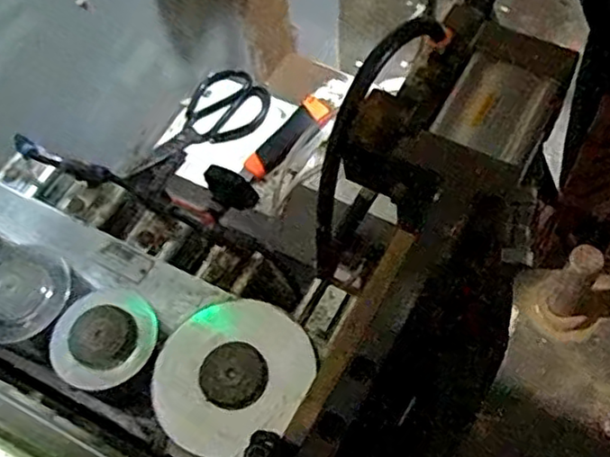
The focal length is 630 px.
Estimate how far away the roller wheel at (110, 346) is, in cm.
39.3
